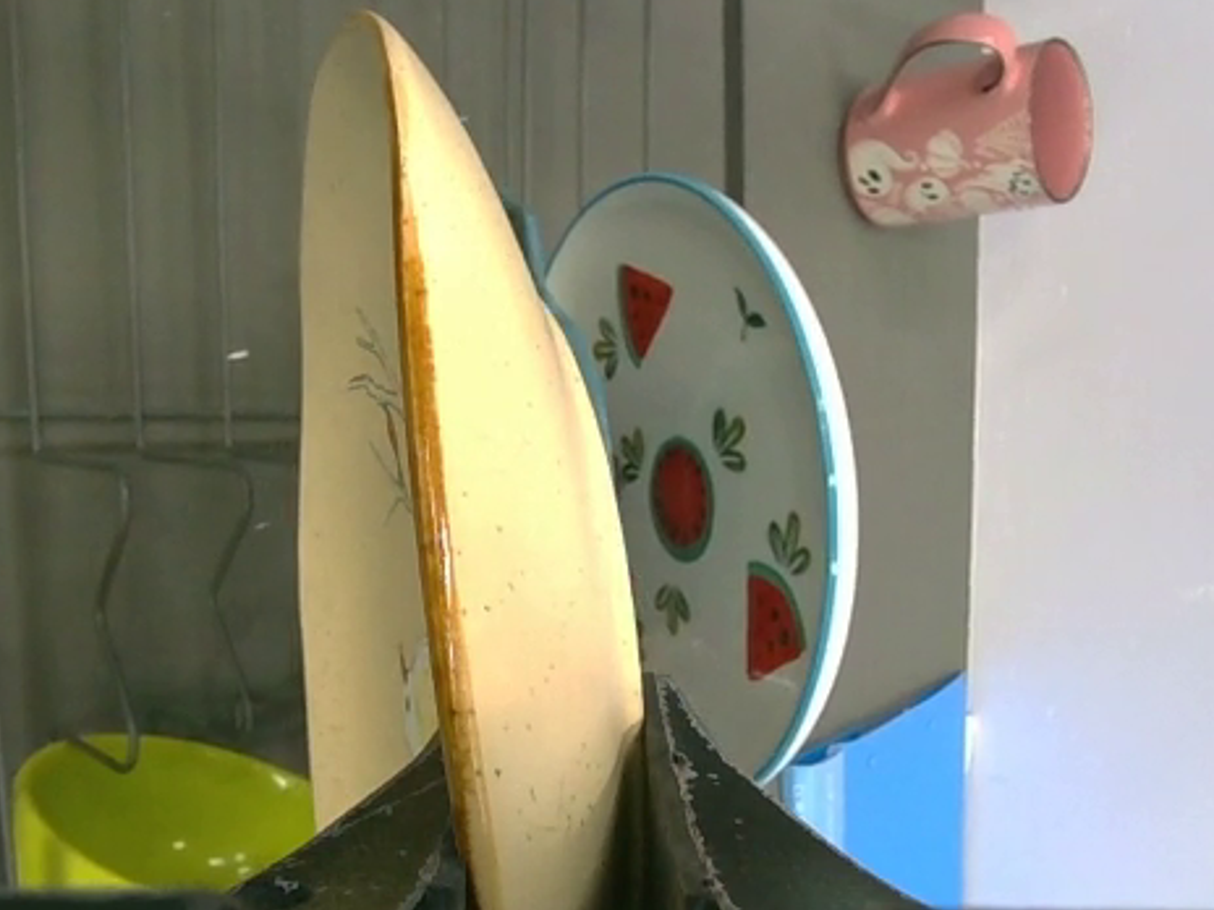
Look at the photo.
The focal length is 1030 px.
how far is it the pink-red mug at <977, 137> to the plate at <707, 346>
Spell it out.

thirty-three centimetres

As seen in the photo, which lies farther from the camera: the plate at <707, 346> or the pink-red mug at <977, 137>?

the pink-red mug

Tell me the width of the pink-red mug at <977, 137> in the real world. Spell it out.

fourteen centimetres

